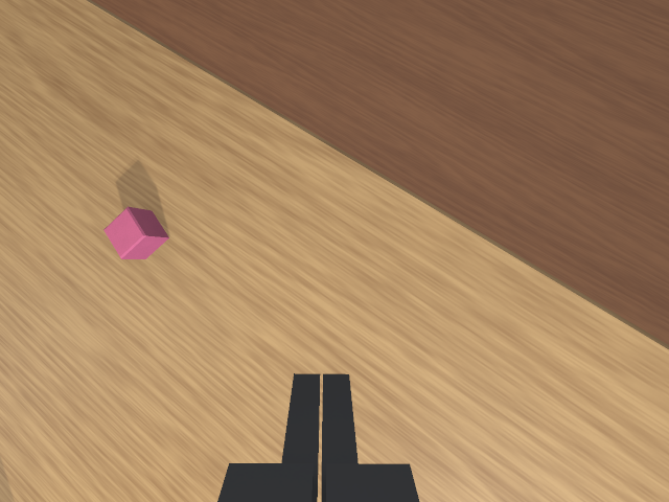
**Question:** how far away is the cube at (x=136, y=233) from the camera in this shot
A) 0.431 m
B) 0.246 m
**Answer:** B) 0.246 m

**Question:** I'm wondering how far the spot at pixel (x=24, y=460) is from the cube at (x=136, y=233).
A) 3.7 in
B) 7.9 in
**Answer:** B) 7.9 in

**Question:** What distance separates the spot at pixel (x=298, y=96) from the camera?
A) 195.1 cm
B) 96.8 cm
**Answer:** B) 96.8 cm

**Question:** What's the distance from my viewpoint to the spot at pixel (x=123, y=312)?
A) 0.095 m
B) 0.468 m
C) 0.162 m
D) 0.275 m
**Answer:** D) 0.275 m

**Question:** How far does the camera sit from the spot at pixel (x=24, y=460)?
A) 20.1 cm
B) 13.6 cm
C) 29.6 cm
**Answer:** C) 29.6 cm

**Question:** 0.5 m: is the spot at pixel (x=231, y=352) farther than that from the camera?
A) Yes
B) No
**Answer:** B) No

